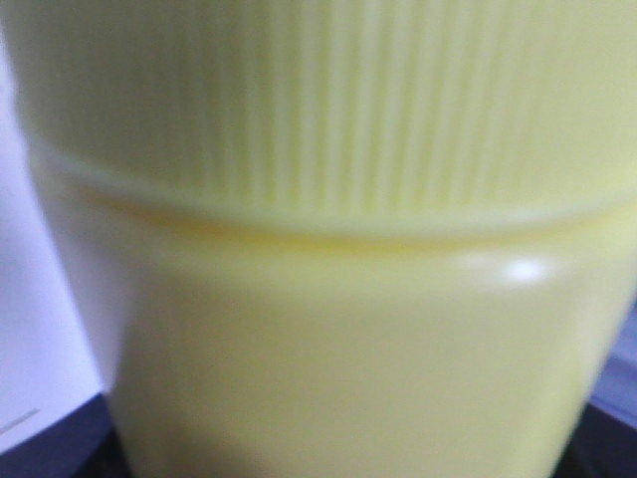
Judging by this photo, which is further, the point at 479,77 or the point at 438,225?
the point at 438,225

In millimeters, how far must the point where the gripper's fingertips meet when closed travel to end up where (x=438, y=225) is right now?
47

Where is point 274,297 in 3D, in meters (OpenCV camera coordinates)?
(-0.007, 0.012, 0.087)

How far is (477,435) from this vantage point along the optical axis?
0.225 feet

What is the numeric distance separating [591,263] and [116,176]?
110mm

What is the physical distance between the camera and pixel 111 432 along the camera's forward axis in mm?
67

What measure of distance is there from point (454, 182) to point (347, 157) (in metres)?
0.07

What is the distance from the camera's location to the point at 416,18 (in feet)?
0.20

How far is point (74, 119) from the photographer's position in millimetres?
71

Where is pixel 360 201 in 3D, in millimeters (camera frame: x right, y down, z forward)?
(7, -4, 78)

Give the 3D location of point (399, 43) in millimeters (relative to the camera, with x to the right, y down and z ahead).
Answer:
(11, -23, 62)

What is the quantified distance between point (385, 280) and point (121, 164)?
5.4 cm

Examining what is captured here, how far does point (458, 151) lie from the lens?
0.393ft

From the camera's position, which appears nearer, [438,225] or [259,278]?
[259,278]

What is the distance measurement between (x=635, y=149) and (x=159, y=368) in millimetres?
112

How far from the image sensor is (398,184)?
4.47 inches

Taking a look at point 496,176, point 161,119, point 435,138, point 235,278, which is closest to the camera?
point 161,119

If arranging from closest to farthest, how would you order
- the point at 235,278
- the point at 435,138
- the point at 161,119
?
the point at 161,119 → the point at 235,278 → the point at 435,138

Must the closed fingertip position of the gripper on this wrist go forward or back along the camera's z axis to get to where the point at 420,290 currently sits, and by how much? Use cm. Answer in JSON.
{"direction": "back", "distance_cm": 2.6}

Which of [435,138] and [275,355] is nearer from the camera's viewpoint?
[275,355]

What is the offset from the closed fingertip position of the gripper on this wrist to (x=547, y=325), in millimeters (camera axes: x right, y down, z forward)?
(56, -7, 10)

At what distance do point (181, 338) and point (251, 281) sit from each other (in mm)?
18

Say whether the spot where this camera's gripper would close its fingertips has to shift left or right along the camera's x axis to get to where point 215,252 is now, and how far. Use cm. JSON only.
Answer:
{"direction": "left", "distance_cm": 2.2}

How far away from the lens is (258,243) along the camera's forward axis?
9.3 centimetres

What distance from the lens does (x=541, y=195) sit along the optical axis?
0.14m

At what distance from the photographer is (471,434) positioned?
0.225 ft

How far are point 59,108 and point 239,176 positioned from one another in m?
0.03
